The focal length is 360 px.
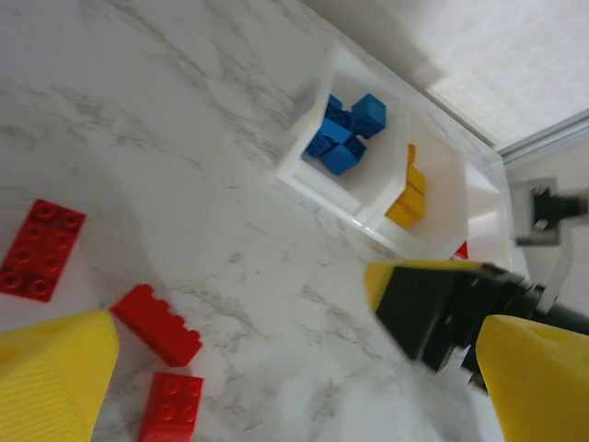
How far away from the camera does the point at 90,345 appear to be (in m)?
0.08

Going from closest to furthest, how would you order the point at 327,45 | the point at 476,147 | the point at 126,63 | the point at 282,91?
1. the point at 126,63
2. the point at 282,91
3. the point at 327,45
4. the point at 476,147

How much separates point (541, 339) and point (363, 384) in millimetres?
328

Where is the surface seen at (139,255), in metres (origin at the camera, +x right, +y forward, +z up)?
(-0.121, 0.282, -0.028)

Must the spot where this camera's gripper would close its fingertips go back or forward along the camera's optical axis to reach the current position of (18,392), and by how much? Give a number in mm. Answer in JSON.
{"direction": "back", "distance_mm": 34}

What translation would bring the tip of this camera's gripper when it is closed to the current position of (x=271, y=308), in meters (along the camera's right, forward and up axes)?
(-0.021, 0.242, -0.054)

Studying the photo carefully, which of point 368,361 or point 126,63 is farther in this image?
point 368,361

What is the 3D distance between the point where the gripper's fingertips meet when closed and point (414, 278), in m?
0.13

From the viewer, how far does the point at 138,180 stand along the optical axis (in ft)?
0.99

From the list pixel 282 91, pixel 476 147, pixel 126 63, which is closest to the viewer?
pixel 126 63

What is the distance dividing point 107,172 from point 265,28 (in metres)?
0.30

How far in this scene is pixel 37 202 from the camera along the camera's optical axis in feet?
0.77

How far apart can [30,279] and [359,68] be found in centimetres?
38.5

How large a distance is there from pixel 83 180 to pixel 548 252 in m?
0.84

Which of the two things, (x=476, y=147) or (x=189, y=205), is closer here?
(x=189, y=205)

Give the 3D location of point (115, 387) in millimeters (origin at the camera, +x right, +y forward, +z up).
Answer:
(-122, 244, -115)

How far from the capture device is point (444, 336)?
0.647 feet

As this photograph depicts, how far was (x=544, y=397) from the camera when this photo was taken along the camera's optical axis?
74 mm

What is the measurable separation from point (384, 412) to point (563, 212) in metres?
0.28

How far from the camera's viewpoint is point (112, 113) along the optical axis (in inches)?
12.09

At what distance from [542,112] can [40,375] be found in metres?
0.94

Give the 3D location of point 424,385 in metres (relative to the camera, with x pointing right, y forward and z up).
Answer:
(0.157, 0.428, -0.198)

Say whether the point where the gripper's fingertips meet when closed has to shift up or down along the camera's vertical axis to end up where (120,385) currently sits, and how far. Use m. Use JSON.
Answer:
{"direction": "down", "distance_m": 0.085}

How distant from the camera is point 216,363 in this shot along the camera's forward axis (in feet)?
0.95

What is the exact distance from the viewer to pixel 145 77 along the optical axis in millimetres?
338

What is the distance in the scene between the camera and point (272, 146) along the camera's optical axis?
40.6 cm

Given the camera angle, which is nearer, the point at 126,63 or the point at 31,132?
the point at 31,132
